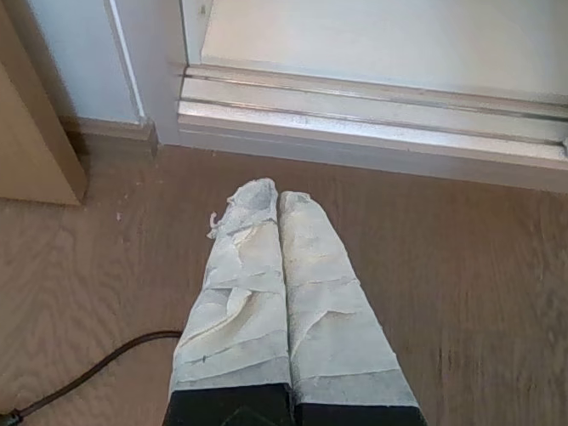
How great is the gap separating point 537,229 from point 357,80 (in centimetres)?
32.8

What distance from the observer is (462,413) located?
69.8 centimetres

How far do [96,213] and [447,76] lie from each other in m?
0.541

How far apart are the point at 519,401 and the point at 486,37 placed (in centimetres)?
51.8

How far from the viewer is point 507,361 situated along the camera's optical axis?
731 millimetres

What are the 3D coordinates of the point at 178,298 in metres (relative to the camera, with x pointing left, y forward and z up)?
(0.141, 0.723, -0.114)

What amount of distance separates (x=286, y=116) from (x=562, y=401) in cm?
50.5

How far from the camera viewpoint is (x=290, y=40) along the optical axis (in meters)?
0.841

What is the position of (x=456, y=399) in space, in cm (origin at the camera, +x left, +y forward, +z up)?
(-21.0, 70.4, -23.0)

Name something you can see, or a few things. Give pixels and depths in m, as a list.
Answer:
- wooden floor (524, 319): 0.758 m

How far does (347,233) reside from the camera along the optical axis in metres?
0.787

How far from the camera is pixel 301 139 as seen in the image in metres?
0.796

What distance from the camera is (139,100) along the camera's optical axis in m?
0.718

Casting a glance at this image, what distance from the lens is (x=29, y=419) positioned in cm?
63.8

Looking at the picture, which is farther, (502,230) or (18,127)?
(502,230)

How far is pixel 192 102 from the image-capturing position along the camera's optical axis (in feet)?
2.576
